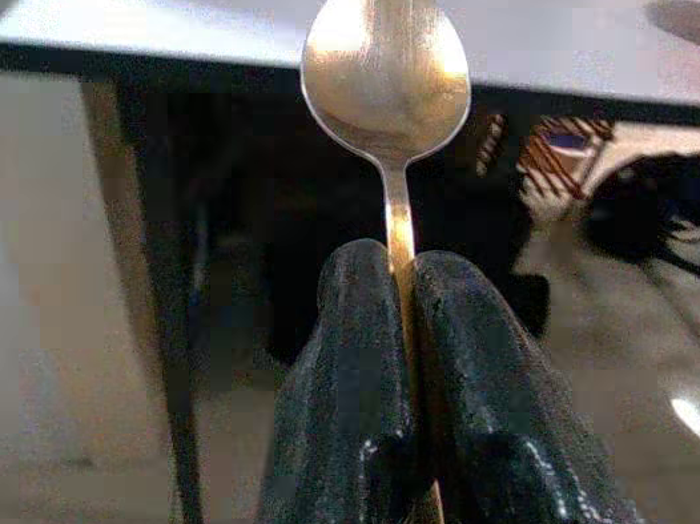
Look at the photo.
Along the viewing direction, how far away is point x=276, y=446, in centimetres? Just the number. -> 6.3
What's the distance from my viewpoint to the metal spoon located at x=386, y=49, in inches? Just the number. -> 5.1
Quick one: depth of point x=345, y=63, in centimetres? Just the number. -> 12.9
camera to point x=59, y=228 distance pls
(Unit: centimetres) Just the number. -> 52.3
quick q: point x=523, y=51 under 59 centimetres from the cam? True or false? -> True.
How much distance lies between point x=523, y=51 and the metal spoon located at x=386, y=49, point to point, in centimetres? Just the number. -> 27.7
